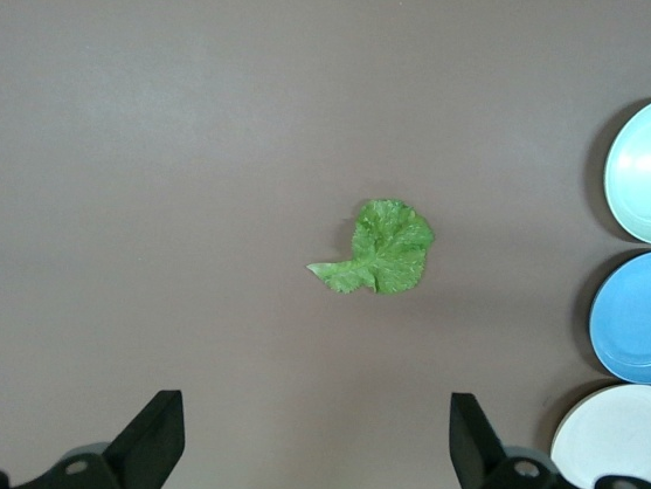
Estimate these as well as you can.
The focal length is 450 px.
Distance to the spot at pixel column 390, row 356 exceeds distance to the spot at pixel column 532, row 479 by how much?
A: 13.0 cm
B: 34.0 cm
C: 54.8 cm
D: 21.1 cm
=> C
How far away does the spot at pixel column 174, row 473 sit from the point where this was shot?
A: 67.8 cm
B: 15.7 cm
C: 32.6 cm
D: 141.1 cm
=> A
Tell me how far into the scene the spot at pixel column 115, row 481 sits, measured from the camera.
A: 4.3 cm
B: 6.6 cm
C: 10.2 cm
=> C
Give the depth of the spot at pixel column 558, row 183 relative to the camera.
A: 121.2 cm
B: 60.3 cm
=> B
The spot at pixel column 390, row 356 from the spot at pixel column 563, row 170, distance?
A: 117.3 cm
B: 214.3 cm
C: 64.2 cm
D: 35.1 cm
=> D
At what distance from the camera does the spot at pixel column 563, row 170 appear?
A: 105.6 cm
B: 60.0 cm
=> B
